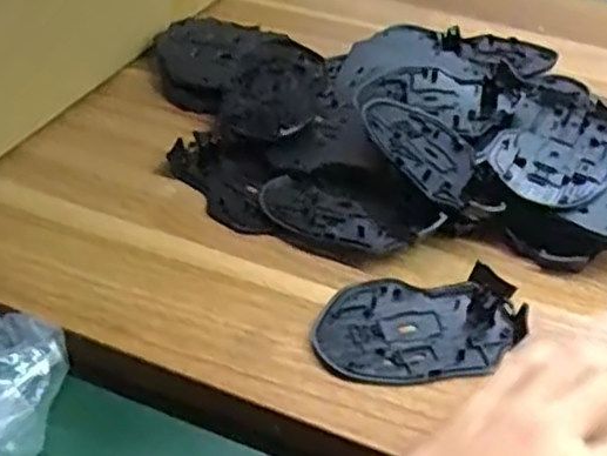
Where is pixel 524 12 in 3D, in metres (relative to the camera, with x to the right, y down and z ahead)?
(0.224, -0.218, 0.799)

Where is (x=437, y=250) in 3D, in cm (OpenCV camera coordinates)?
(8.1, 1.4, 48.2)

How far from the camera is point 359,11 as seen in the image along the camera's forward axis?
82.1 cm

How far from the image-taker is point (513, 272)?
469 millimetres

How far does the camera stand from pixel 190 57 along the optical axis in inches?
25.10

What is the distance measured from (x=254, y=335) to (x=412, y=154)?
15.7cm

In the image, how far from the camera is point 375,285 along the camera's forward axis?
0.462m

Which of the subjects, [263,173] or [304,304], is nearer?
[304,304]

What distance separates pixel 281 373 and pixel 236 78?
267 mm

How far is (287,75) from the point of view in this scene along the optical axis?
60.7cm

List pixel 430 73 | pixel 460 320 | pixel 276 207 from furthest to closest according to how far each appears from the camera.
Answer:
1. pixel 430 73
2. pixel 276 207
3. pixel 460 320

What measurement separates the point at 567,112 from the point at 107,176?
317mm

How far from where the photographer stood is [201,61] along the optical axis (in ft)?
2.068

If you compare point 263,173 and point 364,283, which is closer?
point 364,283

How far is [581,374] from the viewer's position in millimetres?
332

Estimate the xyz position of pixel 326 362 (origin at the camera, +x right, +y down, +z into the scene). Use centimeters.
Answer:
(1.2, 7.1, 42.2)

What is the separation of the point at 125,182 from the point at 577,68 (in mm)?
385

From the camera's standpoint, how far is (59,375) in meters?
0.422

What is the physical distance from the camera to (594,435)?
31.6 centimetres

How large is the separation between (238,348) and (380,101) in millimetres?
209

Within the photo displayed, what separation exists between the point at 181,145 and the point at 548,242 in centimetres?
25.3

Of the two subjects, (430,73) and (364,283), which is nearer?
(364,283)

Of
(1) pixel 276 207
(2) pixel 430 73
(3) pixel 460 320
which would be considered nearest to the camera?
(3) pixel 460 320
